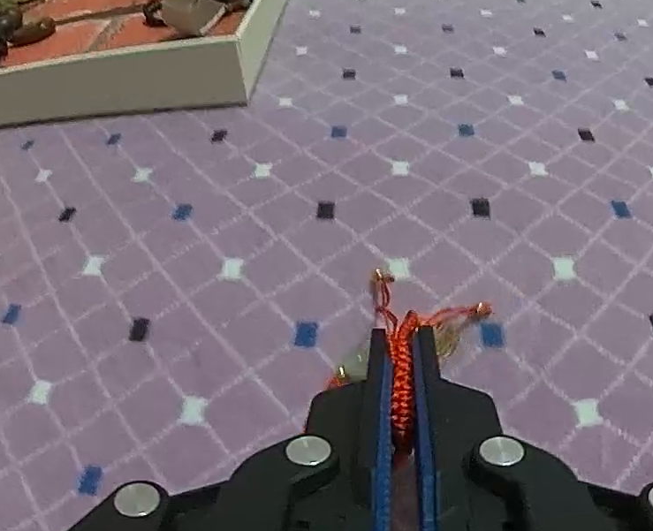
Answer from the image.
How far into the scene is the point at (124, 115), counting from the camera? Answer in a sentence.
In camera coordinates, the point at (124, 115) has a depth of 248mm.
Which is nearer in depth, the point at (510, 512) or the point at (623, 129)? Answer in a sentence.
Between the point at (510, 512) and the point at (623, 129), the one that comes first in depth is the point at (510, 512).
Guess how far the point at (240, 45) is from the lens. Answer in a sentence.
Seen from the camera, the point at (240, 45) lies at a depth of 223mm.
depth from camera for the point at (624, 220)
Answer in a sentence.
Relative to the camera, the point at (624, 220) sits at a depth of 173mm.
